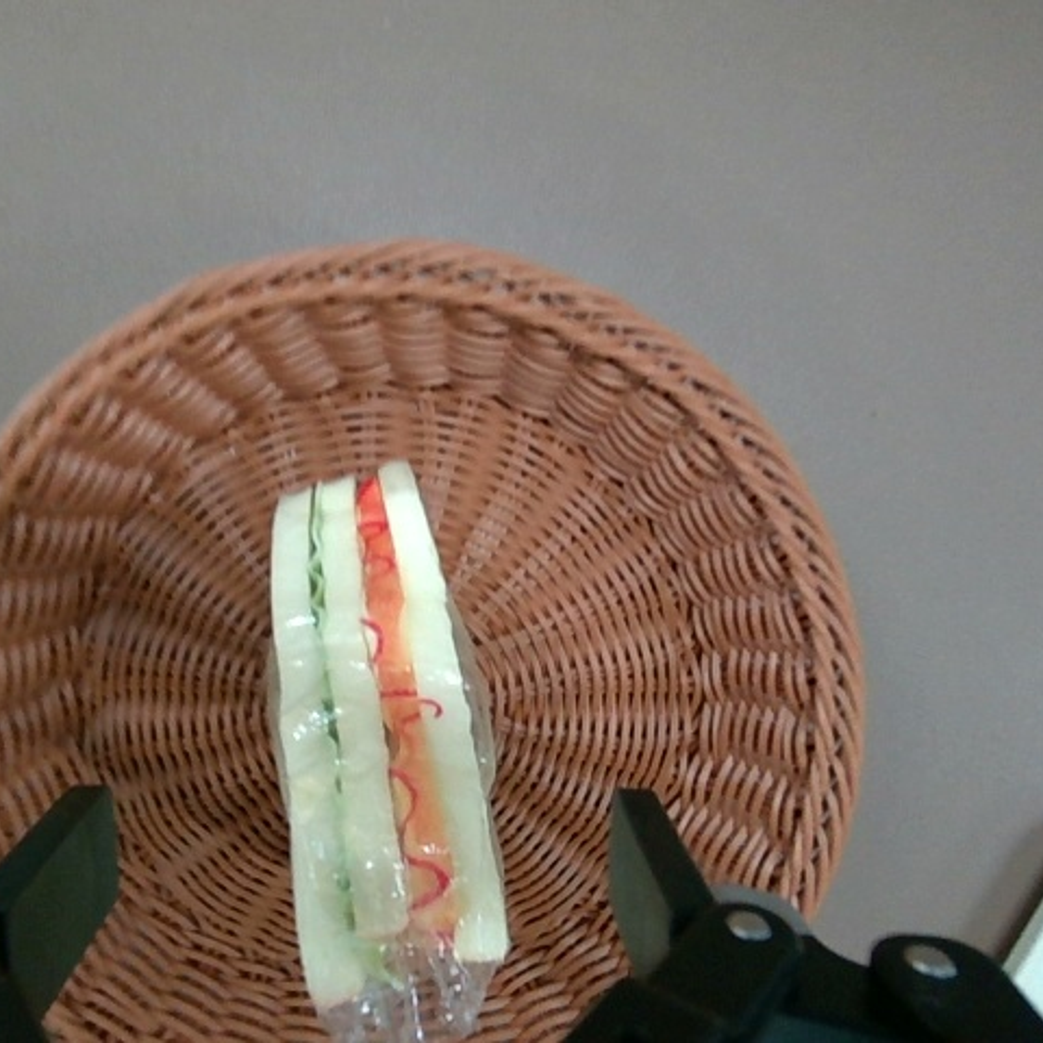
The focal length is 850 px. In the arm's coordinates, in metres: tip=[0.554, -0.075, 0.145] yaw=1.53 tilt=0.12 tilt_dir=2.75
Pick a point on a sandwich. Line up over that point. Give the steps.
Sandwich: pixel (383, 718)
Spot straight below the gripper: (374, 737)
Offset right in the picture ≈ 0.003 m
Offset up in the picture ≈ 0.004 m
Picture right, in the arm's axes = (cos(yaw), sin(yaw)) = (cos(1.53), sin(1.53)) = (0.041, 0.999)
Picture up, in the arm's axes = (-sin(yaw), cos(yaw)) = (-0.999, 0.041)
Move = offset right × picture right + offset up × picture up = 0.003 × (0.041, 0.999) + 0.004 × (-0.999, 0.041) = (-0.004, 0.003) m
Target = tip + move = (0.554, -0.075) + (-0.004, 0.003) = (0.550, -0.072) m
Length of the move = √((-0.004)² + 0.003²) = 0.005 m
Lined up to begin with (within 0.02 m)? 0.005 < 0.02, so yes
